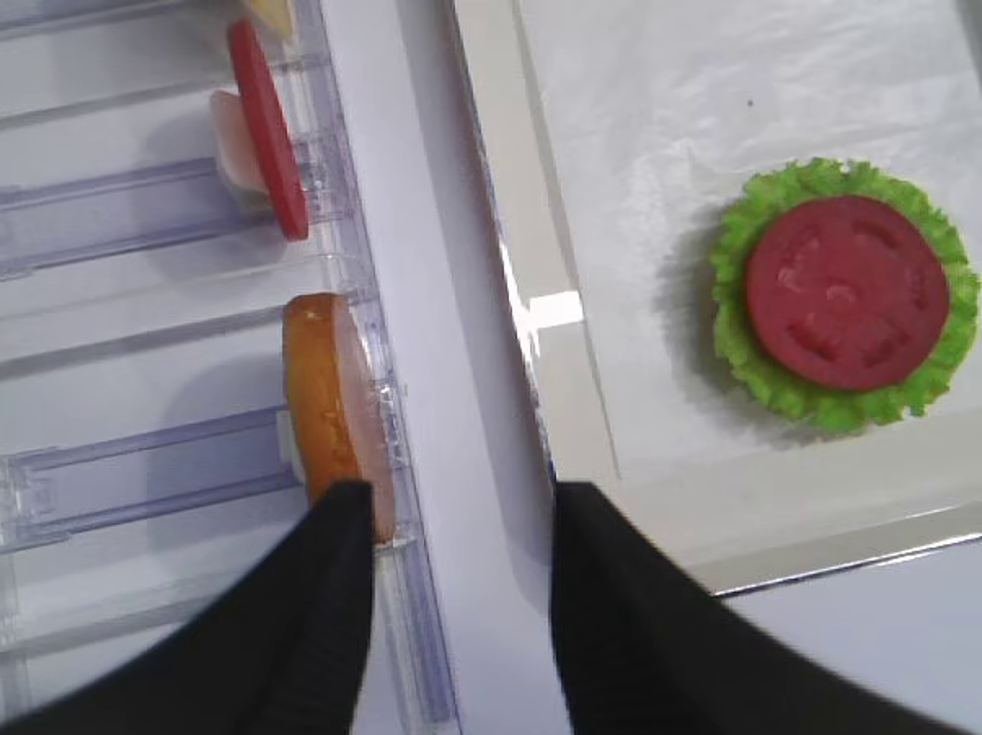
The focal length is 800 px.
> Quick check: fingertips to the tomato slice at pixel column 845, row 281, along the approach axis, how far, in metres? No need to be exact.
0.21
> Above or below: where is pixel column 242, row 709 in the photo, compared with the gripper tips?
below
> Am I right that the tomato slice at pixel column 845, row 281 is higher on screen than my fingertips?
yes
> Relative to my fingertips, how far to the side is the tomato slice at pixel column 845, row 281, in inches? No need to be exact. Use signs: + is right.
+6
